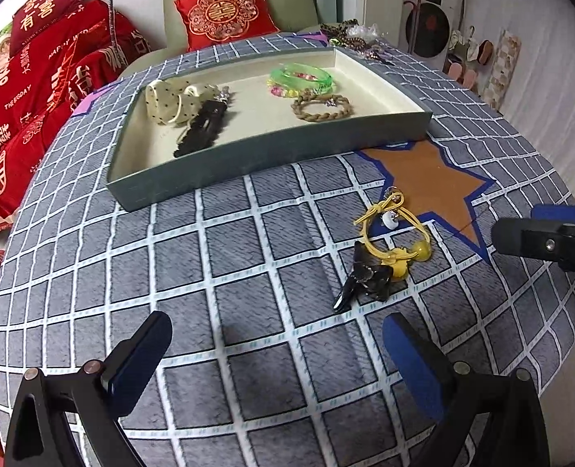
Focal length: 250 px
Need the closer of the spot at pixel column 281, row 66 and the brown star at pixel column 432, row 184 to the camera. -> the brown star at pixel column 432, row 184
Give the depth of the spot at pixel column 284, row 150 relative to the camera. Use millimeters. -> 186 millimeters
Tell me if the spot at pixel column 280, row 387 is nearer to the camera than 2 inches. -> nope
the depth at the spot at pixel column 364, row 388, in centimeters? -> 11.0 centimeters
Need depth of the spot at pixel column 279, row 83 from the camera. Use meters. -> 0.254 meters
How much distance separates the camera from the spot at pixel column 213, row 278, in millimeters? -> 148 millimeters
